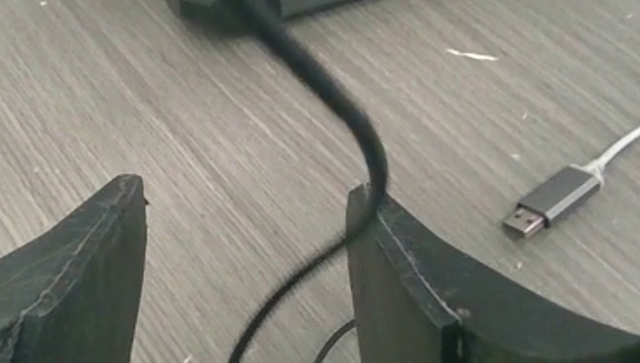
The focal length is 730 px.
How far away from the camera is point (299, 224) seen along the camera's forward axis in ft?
0.999

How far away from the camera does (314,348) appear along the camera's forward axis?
277 millimetres

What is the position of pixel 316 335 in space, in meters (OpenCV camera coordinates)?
(-0.002, 0.057, 0.280)

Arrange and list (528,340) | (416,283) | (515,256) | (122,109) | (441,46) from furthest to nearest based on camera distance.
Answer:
(441,46) > (122,109) > (515,256) > (416,283) > (528,340)

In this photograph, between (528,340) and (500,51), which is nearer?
(528,340)

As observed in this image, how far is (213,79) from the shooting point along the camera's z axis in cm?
34.2

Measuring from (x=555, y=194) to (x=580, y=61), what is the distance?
0.305 ft

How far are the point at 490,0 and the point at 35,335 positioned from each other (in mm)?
353

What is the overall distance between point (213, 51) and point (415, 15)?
0.353ft

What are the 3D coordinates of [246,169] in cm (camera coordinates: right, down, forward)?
(-3.3, -0.6, 31.6)

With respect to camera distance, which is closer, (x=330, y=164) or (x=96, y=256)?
(x=96, y=256)

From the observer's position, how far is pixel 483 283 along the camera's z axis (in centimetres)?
9.5

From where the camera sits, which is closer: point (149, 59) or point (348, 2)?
point (149, 59)

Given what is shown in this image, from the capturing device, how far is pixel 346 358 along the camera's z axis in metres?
0.277

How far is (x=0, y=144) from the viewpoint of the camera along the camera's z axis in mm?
311

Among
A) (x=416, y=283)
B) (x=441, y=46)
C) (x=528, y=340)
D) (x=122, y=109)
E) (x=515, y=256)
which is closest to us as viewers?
(x=528, y=340)

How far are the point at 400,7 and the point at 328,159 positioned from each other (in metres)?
0.107

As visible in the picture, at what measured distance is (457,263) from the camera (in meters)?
0.102

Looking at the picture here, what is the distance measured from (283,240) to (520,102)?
0.447 feet

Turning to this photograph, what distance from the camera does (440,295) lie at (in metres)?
0.089

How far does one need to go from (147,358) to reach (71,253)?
0.590ft

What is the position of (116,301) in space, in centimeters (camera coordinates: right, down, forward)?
(-3.4, 2.0, 11.8)

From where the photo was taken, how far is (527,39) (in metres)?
0.374
